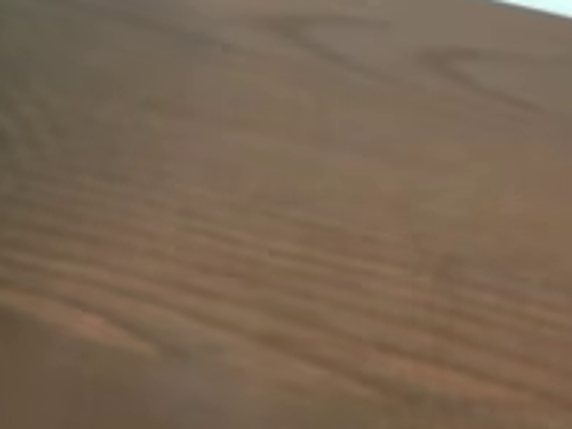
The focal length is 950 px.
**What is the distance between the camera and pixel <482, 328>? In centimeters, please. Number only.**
34.6

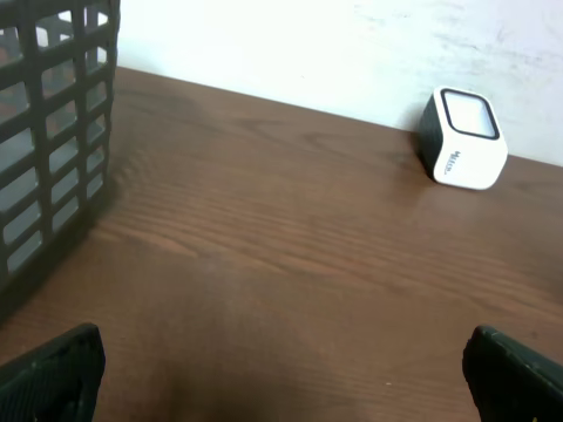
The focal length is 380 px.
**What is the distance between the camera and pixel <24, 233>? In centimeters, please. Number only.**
20.7

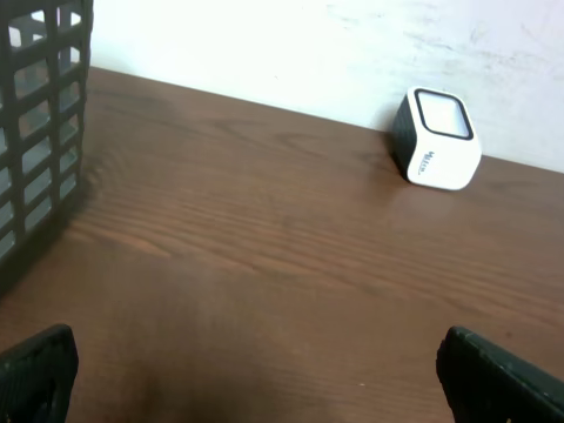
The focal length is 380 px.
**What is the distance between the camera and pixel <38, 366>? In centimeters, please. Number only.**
7.9

